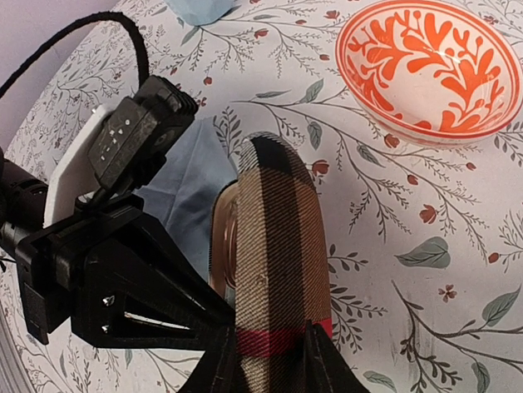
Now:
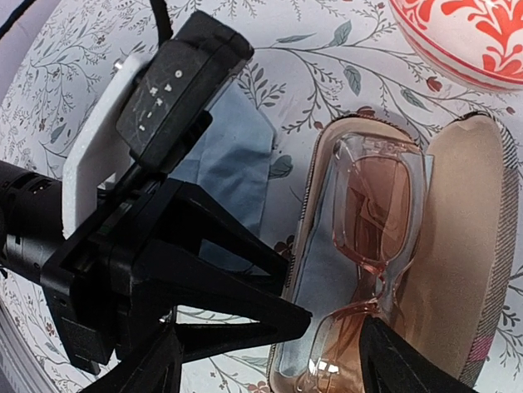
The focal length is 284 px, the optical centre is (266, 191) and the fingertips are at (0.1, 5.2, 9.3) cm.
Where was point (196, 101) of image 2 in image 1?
[137, 144]
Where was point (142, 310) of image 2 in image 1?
[91, 286]
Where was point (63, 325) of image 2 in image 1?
[25, 290]
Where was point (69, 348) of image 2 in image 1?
[27, 313]
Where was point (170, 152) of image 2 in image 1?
[122, 179]
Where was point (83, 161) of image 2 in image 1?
[64, 176]
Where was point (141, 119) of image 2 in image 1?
[103, 151]
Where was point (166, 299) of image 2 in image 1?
[108, 281]
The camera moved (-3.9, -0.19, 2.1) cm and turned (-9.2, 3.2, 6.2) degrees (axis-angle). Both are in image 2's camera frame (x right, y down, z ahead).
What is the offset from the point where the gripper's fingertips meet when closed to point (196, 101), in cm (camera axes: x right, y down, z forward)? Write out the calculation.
In image 1: (137, 144)
Lens distortion: too large to triangulate
Depth ≈ 7.8 cm
Right of the camera ≈ -2.0 cm
Down from the camera ≈ -2.6 cm
From the fingertips = (right, down, depth) - fingertips = (-2.0, -2.6, 7.8) - (0.1, 5.2, 9.3) = (-2.1, -7.8, -1.5) cm
Would closing now pinch that exact spot? no
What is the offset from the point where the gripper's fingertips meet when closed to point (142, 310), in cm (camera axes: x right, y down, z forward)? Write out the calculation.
In image 1: (91, 286)
Lens distortion: too large to triangulate
Depth ≈ 8.8 cm
Right of the camera ≈ -4.4 cm
Down from the camera ≈ 4.2 cm
From the fingertips = (right, down, depth) - fingertips = (-4.4, 4.2, 8.8) - (0.1, 5.2, 9.3) = (-4.5, -1.0, -0.5) cm
Would closing now pinch that exact spot? maybe
